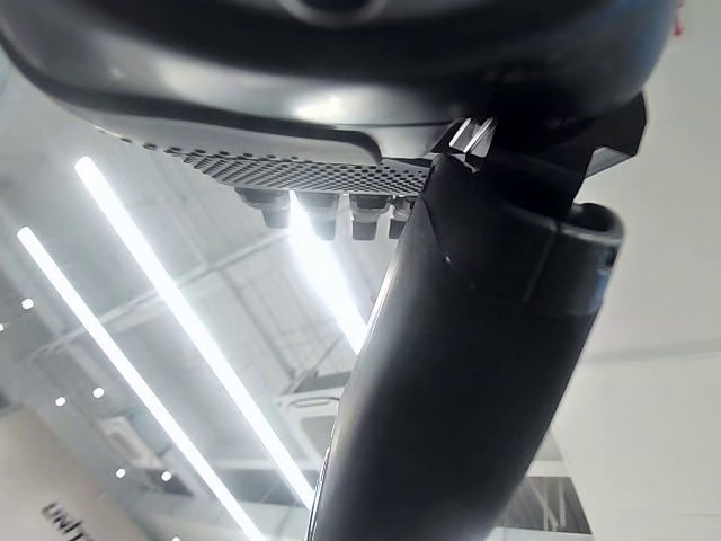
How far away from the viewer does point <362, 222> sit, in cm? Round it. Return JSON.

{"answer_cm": 15}

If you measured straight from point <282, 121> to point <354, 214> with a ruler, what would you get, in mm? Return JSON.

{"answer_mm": 100}

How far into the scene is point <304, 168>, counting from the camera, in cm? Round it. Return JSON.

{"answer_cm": 8}

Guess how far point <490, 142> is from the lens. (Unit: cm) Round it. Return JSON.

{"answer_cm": 5}

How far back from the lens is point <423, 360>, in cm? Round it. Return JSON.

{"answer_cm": 5}

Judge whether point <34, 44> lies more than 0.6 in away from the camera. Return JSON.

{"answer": true}

